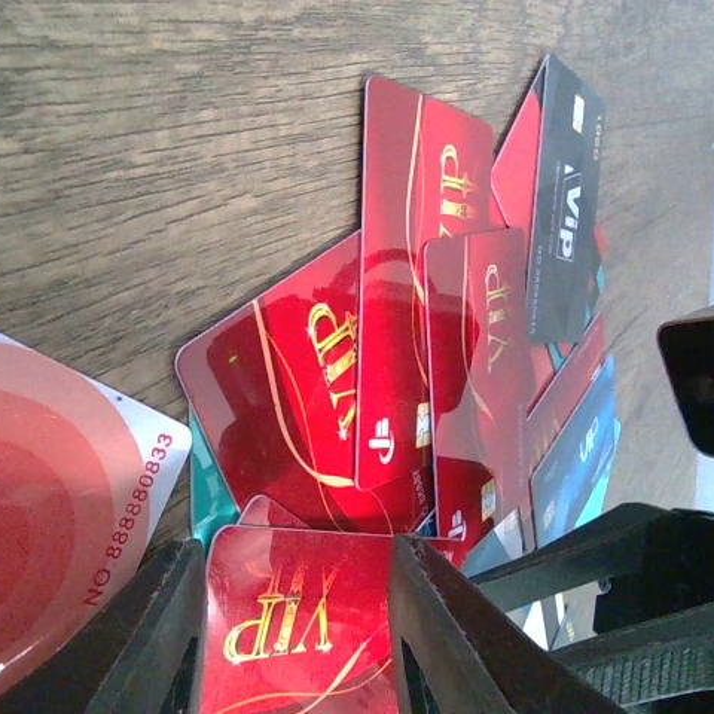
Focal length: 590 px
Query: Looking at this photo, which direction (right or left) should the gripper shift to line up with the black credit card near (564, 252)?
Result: right
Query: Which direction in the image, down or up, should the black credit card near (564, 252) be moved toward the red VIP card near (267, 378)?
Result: down
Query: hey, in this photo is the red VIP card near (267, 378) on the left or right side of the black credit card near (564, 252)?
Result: left
